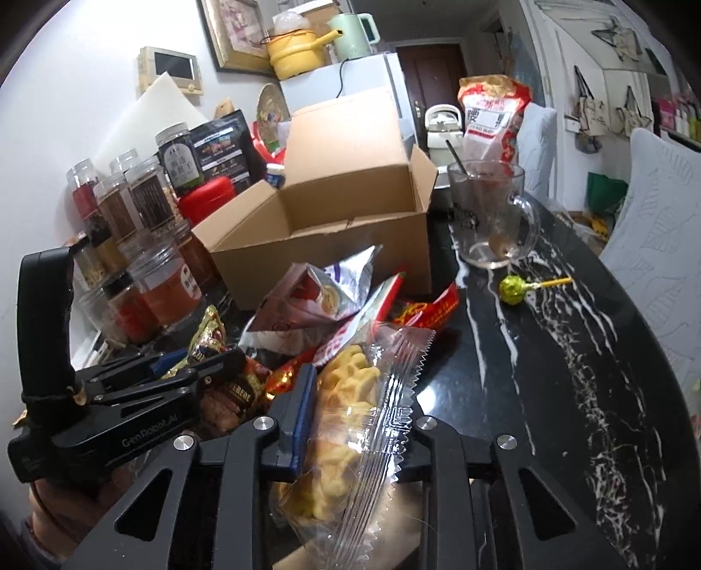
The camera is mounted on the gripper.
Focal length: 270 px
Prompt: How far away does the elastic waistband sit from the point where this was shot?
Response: This photo doesn't show any elastic waistband.

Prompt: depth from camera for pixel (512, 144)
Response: 0.303 m

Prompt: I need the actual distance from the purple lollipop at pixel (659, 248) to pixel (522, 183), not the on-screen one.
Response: I don't see any purple lollipop in this image.

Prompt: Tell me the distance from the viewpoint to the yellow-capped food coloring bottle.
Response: I can't spot any yellow-capped food coloring bottle.

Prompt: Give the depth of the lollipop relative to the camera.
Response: 0.210 m

